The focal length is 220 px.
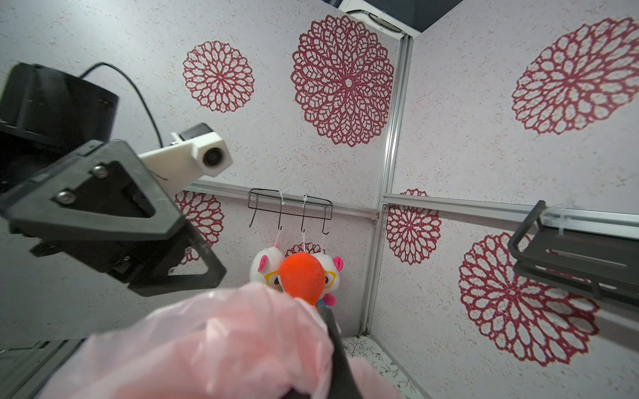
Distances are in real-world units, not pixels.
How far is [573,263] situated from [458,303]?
259 millimetres

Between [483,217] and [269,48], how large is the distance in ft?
2.171

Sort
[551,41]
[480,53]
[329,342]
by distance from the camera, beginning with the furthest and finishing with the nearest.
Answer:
[480,53] > [551,41] > [329,342]

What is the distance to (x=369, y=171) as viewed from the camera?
29.72 inches

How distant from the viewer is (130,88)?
51.3 cm

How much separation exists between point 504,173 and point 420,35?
51.8 centimetres

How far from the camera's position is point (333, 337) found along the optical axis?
7.5 centimetres

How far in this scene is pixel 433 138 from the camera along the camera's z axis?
620mm

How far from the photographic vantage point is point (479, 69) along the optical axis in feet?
1.714

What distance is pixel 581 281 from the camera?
11.12 inches

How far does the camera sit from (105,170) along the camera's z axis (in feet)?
0.472

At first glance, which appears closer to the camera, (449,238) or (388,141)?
(449,238)

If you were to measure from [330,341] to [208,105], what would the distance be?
630 millimetres

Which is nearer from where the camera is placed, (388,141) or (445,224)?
(445,224)

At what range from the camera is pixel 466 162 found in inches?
20.68

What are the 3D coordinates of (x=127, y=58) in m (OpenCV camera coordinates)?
(-0.431, -0.291, 0.508)

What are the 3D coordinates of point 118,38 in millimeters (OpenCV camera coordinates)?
(-446, -329, 500)

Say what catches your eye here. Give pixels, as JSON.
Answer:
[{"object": "bag", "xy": [207, 344]}]
